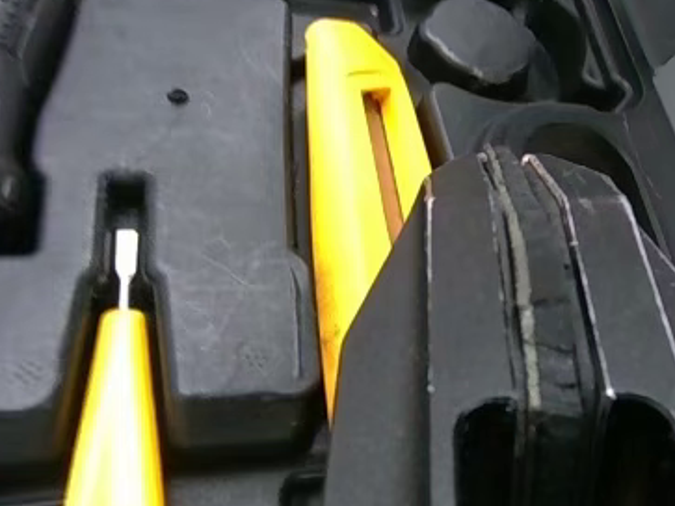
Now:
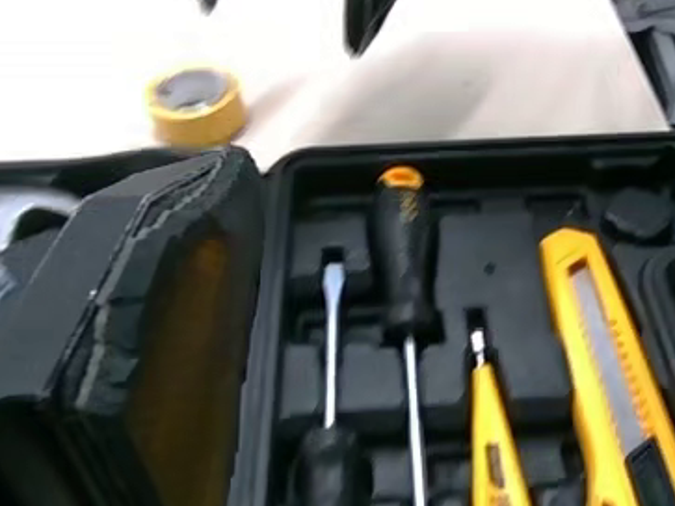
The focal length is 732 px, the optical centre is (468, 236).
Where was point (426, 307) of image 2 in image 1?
[8, 166]
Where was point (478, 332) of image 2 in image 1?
[126, 230]
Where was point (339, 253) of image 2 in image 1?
out of view
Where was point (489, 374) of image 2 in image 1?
[134, 330]
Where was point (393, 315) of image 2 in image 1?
out of view
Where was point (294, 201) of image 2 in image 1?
out of view
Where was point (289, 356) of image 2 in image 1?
out of view
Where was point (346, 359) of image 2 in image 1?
out of view
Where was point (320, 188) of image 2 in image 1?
out of view
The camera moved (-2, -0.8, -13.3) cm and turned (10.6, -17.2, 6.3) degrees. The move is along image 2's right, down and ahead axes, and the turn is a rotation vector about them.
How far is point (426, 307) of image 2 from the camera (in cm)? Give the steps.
Match in image 1: (8, 166)
Lens distortion: small
With the camera's turn undone = (8, 166) rotated by (-10.6, 17.2, -6.3) degrees = (274, 336)
Shift in x = 274 - 426 = -152 px
Pixels from centre = 274 - 468 = -194 px
Depth = (focal length * move right - pixels from centre * move ahead) / shift = (732 * (-2) - (-194) * (-13.3)) / (-152) = (-1464 - 2580.2) / (-152) = -4044.2 / (-152) = 26.6 cm
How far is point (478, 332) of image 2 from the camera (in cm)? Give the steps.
Match in image 1: (126, 230)
Lens distortion: small
With the camera's turn undone = (126, 230) rotated by (-10.6, 17.2, -6.3) degrees = (372, 386)
Shift in x = 372 - 478 = -106 px
Pixels from centre = 372 - 468 = -96 px
Depth = (focal length * move right - pixels from centre * move ahead) / shift = (732 * (-2) - (-96) * (-13.3)) / (-106) = (-1464 - 1276.8) / (-106) = -2740.8 / (-106) = 25.9 cm
